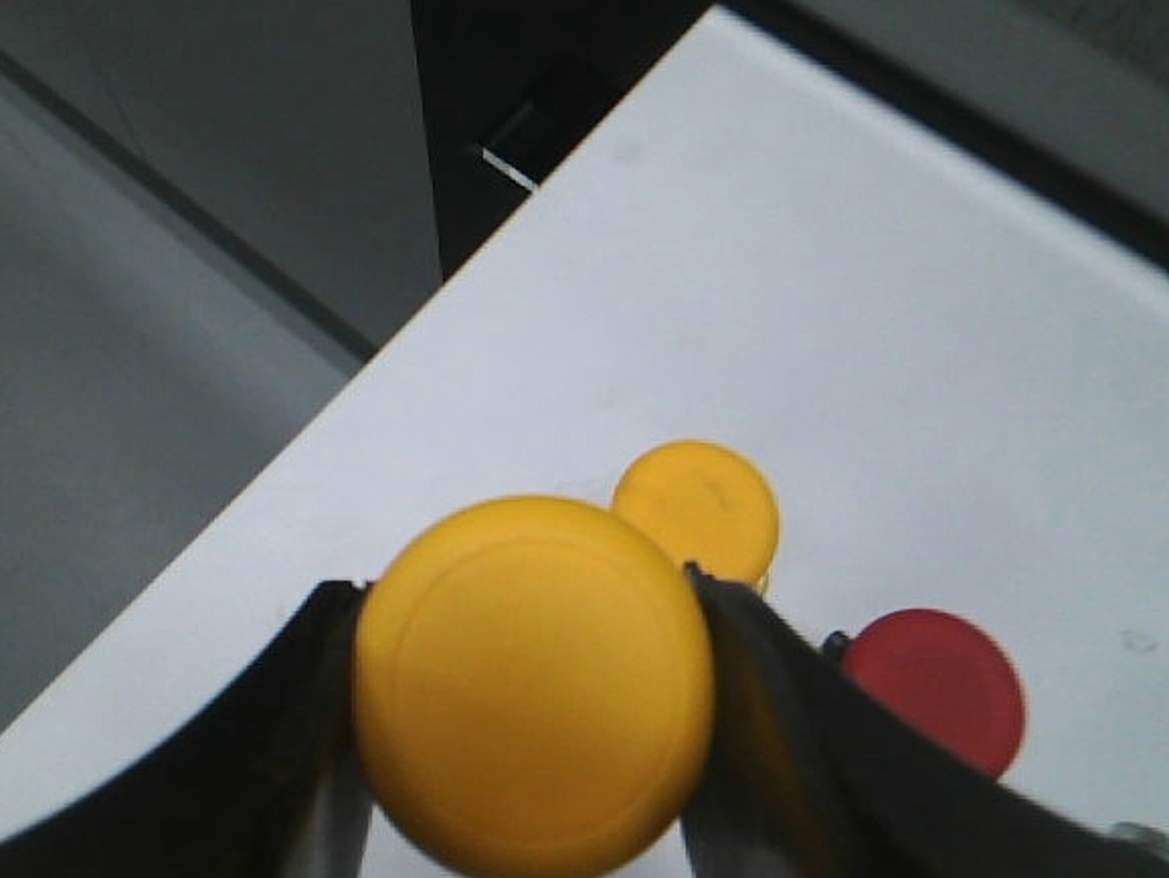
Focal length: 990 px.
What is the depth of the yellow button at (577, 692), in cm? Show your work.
Real size ≈ 3.8 cm
Edges: (354, 692), (712, 692)
Size in the image = 712 - 354 = 358 px
Distance from the camera = focal length × real size / size in the image = 990 × 3.8 / 358 = 10.5 cm
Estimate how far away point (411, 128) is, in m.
0.642
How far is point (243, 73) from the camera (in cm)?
76.2
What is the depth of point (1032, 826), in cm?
7.1
